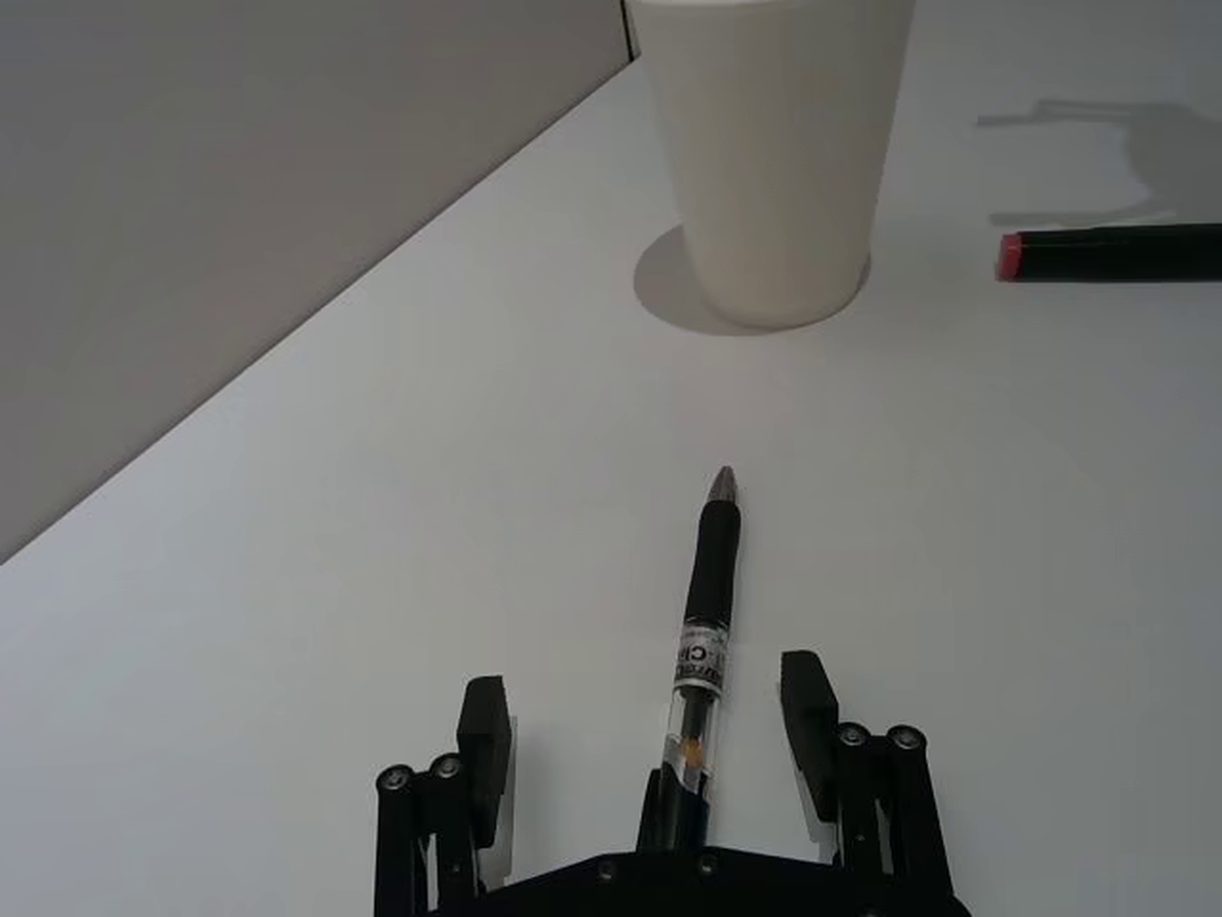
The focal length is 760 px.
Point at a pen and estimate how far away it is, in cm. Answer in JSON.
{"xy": [680, 812], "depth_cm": 16.0}
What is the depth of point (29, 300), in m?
0.247
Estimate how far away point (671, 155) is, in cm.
24.7
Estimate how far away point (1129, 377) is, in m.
0.233
